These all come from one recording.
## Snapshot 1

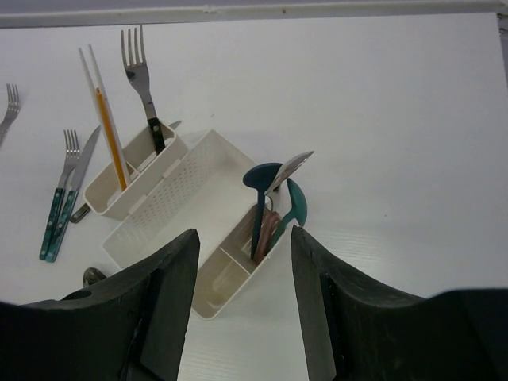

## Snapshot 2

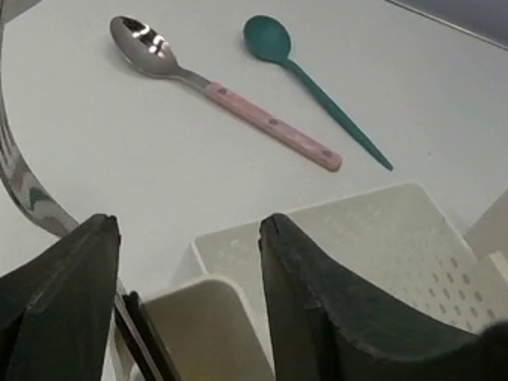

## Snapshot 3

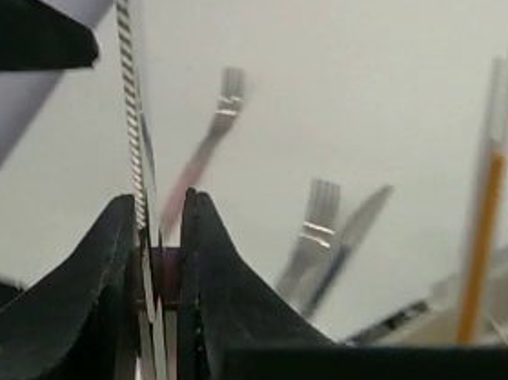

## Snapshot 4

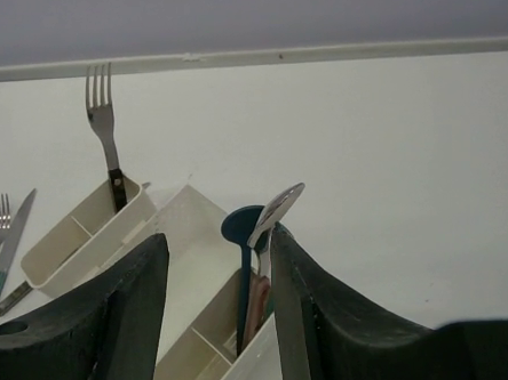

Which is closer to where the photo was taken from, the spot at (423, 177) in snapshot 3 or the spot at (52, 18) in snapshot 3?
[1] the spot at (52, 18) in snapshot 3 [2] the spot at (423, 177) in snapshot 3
1
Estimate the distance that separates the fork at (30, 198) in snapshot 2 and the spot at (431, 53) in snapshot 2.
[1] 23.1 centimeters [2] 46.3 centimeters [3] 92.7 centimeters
2
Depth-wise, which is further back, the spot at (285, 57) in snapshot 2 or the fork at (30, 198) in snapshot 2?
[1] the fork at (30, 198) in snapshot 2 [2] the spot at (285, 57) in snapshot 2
2
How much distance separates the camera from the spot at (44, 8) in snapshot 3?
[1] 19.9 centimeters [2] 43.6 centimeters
1
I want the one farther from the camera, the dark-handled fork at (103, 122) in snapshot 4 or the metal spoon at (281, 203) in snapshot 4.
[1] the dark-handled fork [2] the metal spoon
1
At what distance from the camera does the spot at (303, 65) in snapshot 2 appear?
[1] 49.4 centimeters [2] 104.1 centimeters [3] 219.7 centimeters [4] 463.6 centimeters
1
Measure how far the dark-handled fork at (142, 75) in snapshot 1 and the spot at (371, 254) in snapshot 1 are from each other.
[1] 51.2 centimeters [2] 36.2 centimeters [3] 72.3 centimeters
2
